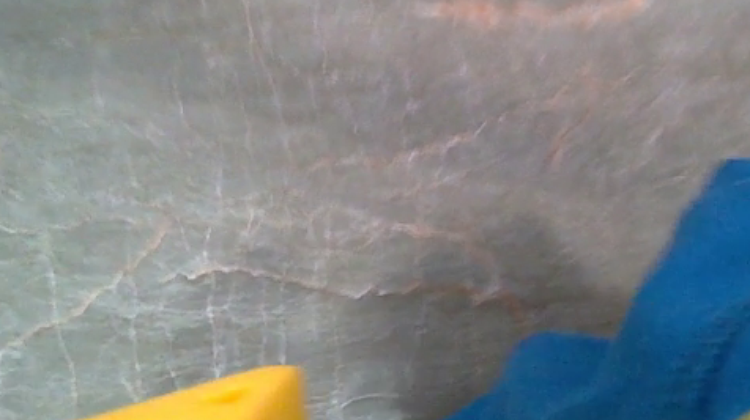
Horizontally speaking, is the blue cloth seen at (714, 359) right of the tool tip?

yes

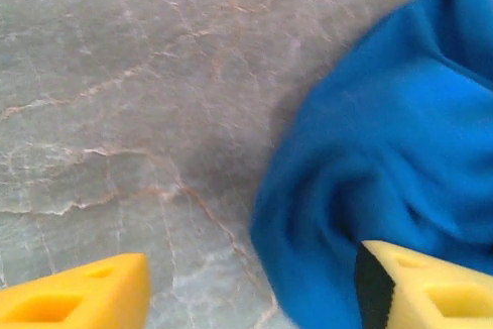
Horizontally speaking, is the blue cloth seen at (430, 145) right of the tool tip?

yes

